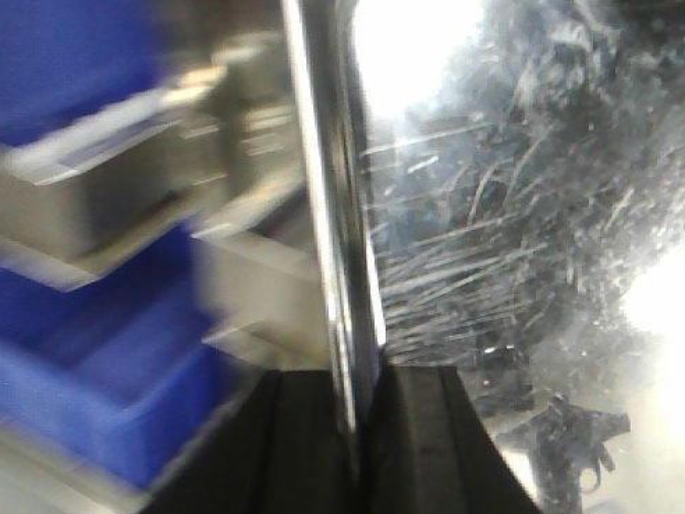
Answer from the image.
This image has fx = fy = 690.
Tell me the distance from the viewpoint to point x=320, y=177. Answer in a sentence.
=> Looking through the camera, point x=320, y=177 is about 145 mm away.
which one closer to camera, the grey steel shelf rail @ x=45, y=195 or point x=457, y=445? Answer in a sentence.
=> Comparing the grey steel shelf rail @ x=45, y=195 and point x=457, y=445, the smaller distance from the camera belongs to point x=457, y=445.
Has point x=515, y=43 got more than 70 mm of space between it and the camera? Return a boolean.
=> True
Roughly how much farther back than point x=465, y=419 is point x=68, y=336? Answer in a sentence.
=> With point x=465, y=419 set to zero depth, point x=68, y=336 sits at 891 mm.
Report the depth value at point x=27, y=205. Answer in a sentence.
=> The range from the camera to point x=27, y=205 is 500 mm.
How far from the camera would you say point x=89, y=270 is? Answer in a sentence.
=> The distance between the camera and point x=89, y=270 comes out to 539 mm.
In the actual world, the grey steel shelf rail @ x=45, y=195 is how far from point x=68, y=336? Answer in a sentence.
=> Measured point to point, the grey steel shelf rail @ x=45, y=195 and point x=68, y=336 are 550 mm apart.
